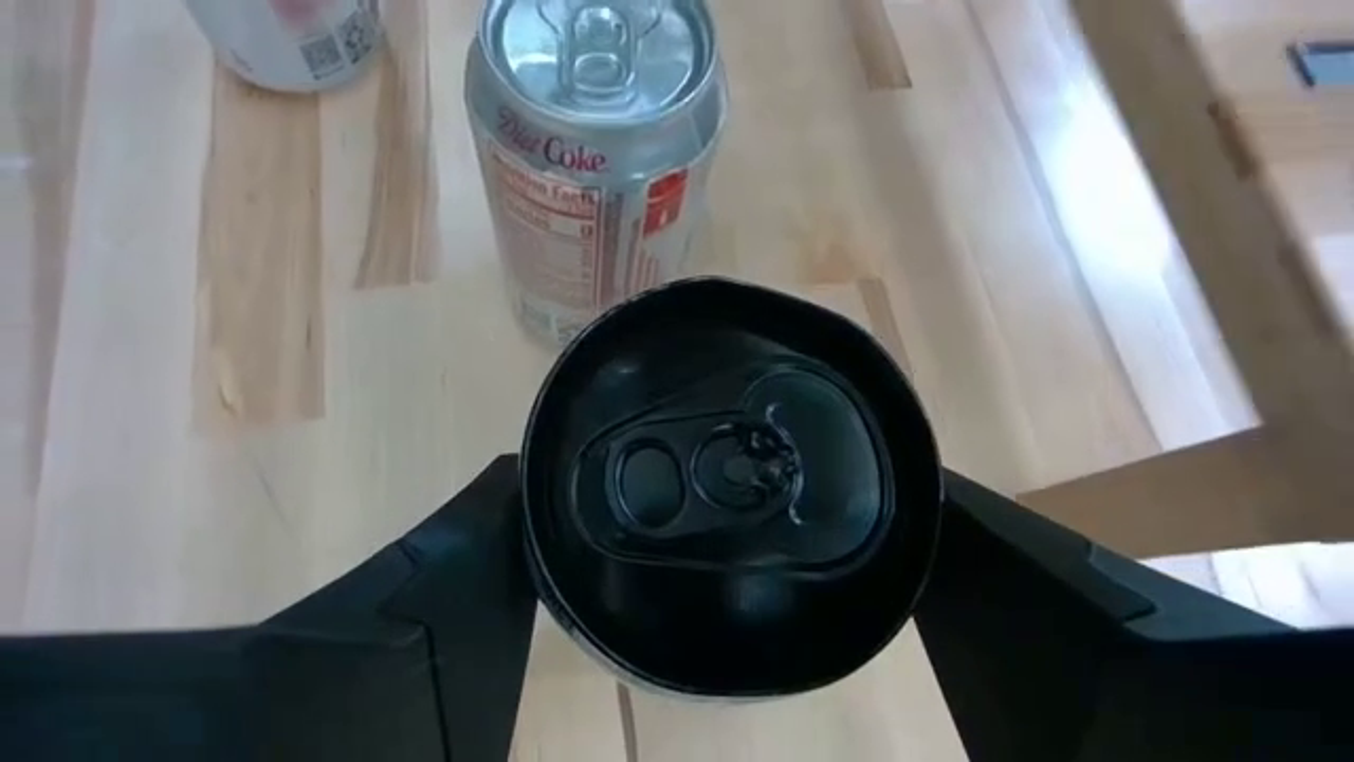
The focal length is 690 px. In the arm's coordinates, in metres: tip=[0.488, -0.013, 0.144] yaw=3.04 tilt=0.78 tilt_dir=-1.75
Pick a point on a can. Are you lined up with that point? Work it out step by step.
Can: at (595, 73)
Spot straight below the gripper: (739, 492)
Error right in the image ~ -0.028 m
Error up in the image ~ 0.097 m
Image right, in the arm's axes = (cos(yaw), sin(yaw)) = (cos(3.04), sin(3.04)) = (-0.995, 0.101)
Image up, in the arm's axes = (-sin(yaw), cos(yaw)) = (-0.101, -0.995)
Move = error right * image right + error up * image up = -0.028 * (-0.995, 0.101) + 0.097 * (-0.101, -0.995) = (0.018, -0.099) m
Target = tip + move = (0.488, -0.013) + (0.018, -0.099) = (0.506, -0.112) m
Length of the move = sqrt(0.018**2 + (-0.099)**2) = 0.101 m
Lined up (within 0.02 m)? 0.101 >= 0.02, so no
